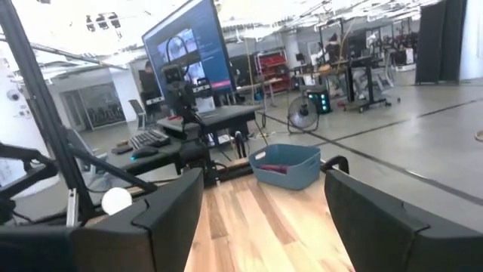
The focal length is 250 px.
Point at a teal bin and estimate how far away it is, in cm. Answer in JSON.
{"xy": [281, 158], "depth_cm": 82.5}
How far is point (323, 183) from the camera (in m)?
0.67
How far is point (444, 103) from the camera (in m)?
4.16
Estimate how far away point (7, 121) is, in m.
3.48
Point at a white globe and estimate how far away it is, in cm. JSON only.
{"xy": [116, 199], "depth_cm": 51.7}
